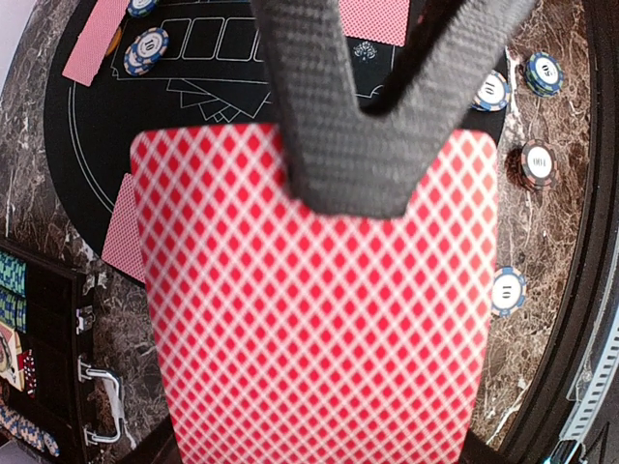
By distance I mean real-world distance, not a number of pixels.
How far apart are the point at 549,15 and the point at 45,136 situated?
1.849 ft

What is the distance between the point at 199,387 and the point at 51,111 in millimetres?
383

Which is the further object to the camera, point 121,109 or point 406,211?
point 121,109

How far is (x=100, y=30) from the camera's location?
0.861 ft

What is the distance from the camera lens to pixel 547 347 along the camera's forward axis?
244 mm

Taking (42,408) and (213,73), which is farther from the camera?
(42,408)

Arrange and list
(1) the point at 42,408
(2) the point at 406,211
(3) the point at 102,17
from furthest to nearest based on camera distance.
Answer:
1. (1) the point at 42,408
2. (3) the point at 102,17
3. (2) the point at 406,211

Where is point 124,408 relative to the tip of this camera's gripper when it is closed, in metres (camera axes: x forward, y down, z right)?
(0.201, 0.138, -0.196)

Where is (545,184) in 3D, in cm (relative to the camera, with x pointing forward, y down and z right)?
(22.3, -4.1, 20.4)

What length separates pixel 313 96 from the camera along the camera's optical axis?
0.04 m

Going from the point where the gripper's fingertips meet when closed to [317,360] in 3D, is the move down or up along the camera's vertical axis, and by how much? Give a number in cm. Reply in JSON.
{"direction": "up", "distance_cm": 3.2}

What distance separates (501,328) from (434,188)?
27.3cm

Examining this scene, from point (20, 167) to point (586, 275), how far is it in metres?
0.63

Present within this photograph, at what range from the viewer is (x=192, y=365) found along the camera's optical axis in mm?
60

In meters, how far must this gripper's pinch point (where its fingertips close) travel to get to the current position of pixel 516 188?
0.25

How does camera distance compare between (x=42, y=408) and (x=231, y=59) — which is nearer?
(x=231, y=59)

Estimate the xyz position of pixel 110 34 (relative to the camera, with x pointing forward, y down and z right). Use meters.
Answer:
(0.261, -0.205, -0.197)

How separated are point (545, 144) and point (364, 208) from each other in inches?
10.81

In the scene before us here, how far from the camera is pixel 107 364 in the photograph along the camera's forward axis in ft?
0.96

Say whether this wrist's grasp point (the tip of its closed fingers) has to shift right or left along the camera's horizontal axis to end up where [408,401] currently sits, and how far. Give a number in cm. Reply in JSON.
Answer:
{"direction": "right", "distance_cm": 1.7}

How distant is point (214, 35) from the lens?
0.26 meters

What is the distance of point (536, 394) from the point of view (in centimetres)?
24.7

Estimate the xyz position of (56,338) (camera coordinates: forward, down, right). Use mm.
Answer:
(276, 113, -262)

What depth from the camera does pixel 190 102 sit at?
0.27 metres

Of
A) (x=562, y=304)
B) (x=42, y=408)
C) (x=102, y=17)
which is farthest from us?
(x=42, y=408)

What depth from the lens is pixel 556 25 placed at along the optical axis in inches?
8.86

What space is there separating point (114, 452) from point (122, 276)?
0.24m
